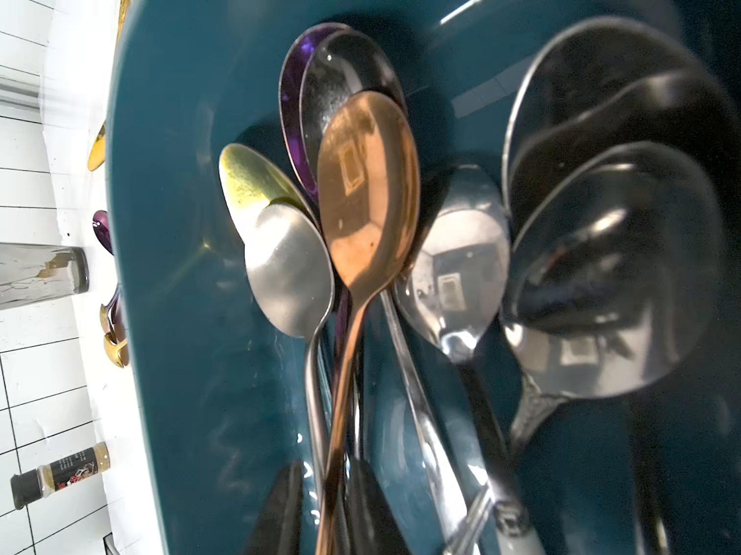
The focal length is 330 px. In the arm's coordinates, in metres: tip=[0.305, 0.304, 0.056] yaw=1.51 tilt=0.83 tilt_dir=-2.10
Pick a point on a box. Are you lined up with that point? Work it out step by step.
Box: pixel (172, 264)
Going straight down, the gripper lands at: (393, 431)
Offset right in the image ≈ -0.073 m
Offset up in the image ≈ 0.056 m
Image right, in the arm's axes = (cos(yaw), sin(yaw)) = (cos(1.51), sin(1.51)) = (0.061, 0.998)
Image up, in the arm's axes = (-sin(yaw), cos(yaw)) = (-0.998, 0.061)
Move = offset right × image right + offset up × image up = -0.073 × (0.061, 0.998) + 0.056 × (-0.998, 0.061) = (-0.060, -0.069) m
Target = tip + move = (0.305, 0.304) + (-0.060, -0.069) = (0.245, 0.235) m
Length of the move = √((-0.060)² + (-0.069)²) = 0.091 m
Lined up (within 0.02 m)? 0.091 ≥ 0.02, so no
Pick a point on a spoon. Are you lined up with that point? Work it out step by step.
Spoon: pixel (367, 202)
Going straight down, the gripper lands at: (393, 431)
Offset right in the image ≈ 0.007 m, after correcting for the viewing angle (in raw pixels, the point is left of the landing spot)
Offset up in the image ≈ 0.074 m
Image right, in the arm's axes = (cos(yaw), sin(yaw)) = (cos(1.51), sin(1.51)) = (0.061, 0.998)
Image up, in the arm's axes = (-sin(yaw), cos(yaw)) = (-0.998, 0.061)
Move = offset right × image right + offset up × image up = 0.007 × (0.061, 0.998) + 0.074 × (-0.998, 0.061) = (-0.073, 0.011) m
Target = tip + move = (0.305, 0.304) + (-0.073, 0.011) = (0.232, 0.315) m
Length of the move = √((-0.073)² + 0.011²) = 0.074 m
Lined up (within 0.02 m)? 0.074 ≥ 0.02, so no
